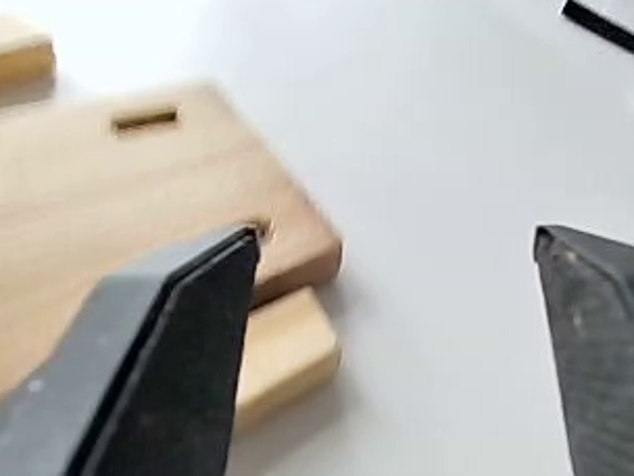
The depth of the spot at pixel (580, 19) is 52.6 cm.
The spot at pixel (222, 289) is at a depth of 8.8 cm.
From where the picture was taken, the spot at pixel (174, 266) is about 8.2 cm away.
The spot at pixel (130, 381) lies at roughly 6.7 cm from the camera.
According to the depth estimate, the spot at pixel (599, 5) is 57.0 cm from the camera.
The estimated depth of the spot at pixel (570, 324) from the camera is 8.2 cm.
